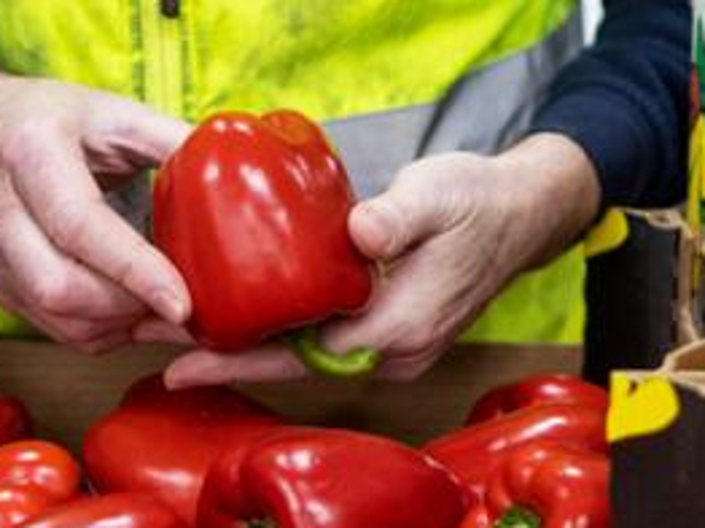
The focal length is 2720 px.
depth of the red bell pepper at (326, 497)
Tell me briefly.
About 112.5 cm from the camera.
